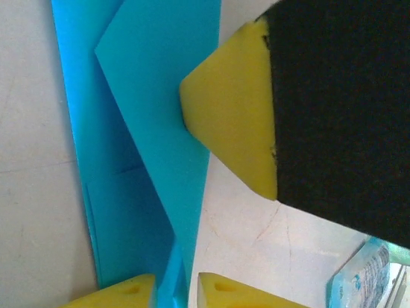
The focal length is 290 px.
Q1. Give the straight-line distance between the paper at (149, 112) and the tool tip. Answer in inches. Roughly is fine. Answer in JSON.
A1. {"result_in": 2}

